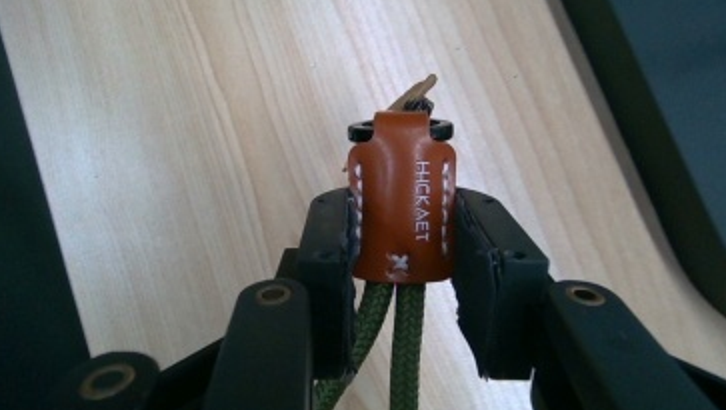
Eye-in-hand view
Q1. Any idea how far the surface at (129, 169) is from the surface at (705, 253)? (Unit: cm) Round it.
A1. 26

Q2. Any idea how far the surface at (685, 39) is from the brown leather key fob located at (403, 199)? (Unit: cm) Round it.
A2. 22

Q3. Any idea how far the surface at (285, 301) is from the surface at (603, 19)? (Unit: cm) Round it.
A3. 20

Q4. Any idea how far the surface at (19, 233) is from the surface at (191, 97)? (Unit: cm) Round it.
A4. 10

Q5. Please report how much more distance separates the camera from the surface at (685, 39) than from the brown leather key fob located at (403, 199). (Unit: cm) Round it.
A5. 13

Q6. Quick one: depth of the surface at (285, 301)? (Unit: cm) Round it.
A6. 7

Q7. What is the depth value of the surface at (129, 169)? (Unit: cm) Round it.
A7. 20

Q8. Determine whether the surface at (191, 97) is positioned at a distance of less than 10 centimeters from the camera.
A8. No

